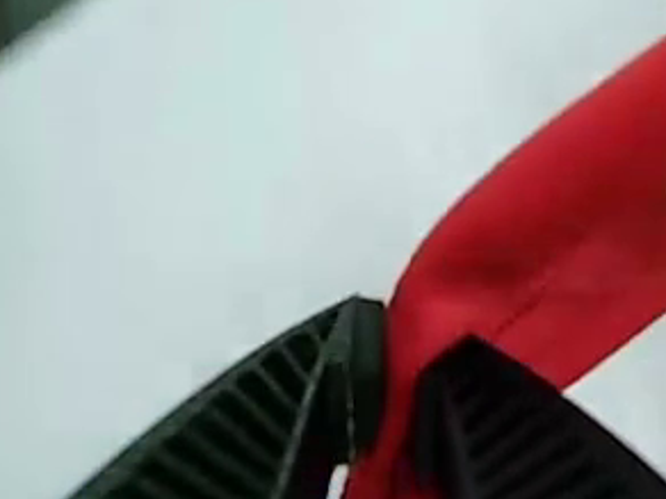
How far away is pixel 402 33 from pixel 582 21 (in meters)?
0.085

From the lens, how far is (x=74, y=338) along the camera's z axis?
519 mm

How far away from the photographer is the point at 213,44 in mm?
507

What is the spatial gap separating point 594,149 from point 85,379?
1.370 feet

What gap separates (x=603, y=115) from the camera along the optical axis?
12.4 centimetres

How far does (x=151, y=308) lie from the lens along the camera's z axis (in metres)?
0.493

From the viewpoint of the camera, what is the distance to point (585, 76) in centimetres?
38.2

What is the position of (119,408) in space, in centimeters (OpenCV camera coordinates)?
(-9.6, 7.2, 49.0)

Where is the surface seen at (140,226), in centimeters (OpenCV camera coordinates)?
(-9.2, -1.1, 51.0)

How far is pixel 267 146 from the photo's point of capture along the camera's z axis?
0.471m

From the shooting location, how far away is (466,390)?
11.7cm

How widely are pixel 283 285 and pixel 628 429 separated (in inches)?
6.51

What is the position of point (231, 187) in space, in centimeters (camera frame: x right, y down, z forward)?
(-4.6, -2.8, 47.9)

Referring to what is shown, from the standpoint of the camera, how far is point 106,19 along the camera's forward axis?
561 millimetres

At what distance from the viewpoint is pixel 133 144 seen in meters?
0.526
